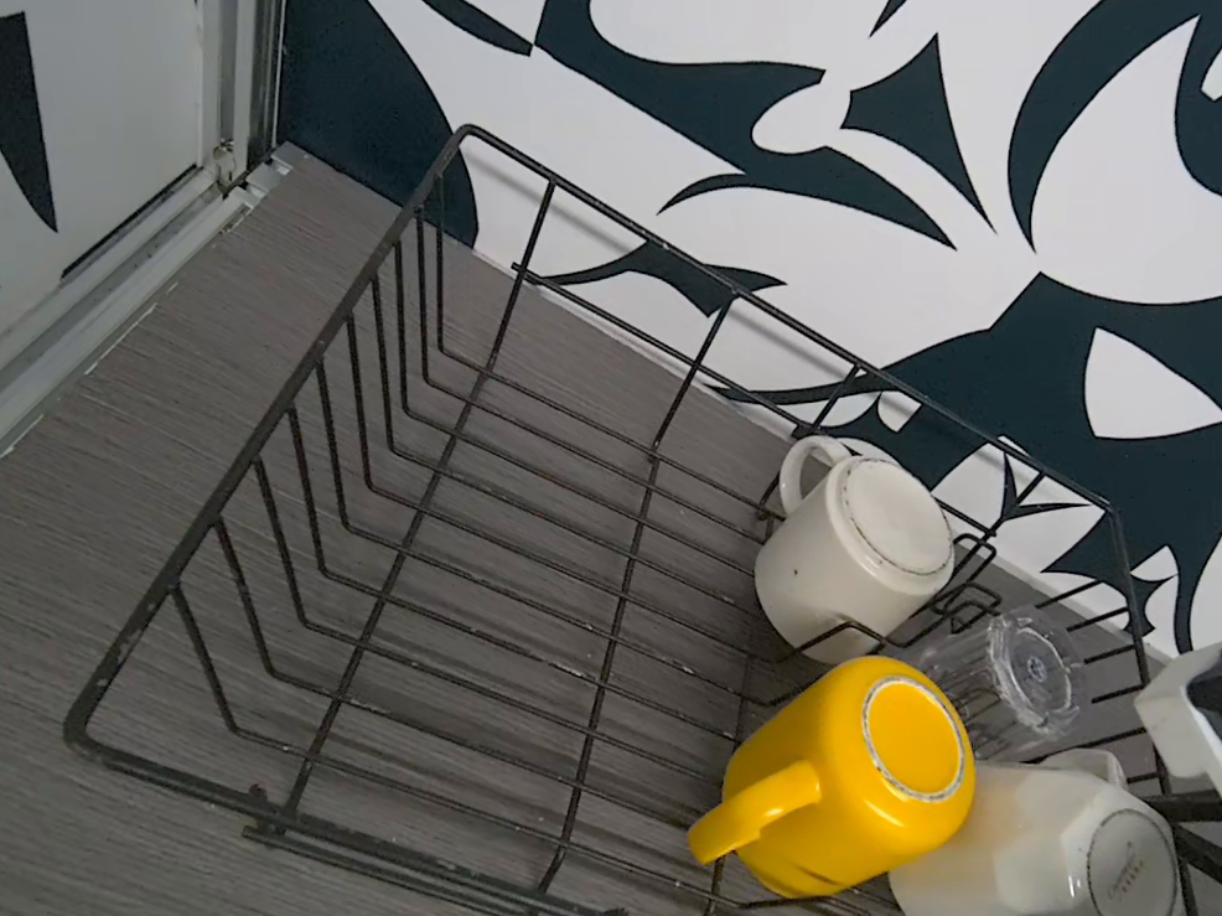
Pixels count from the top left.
What's the z-distance of the yellow mug at pixel x=848, y=786 from the camera? 32.1cm
How far is the white mug at pixel x=857, y=554 from where the picture was taken? 41.7cm
Along its longest axis, how long is the yellow mug at pixel x=848, y=786? 11.2cm
How far is the dish rack from me, looking through this camera? 39.6cm
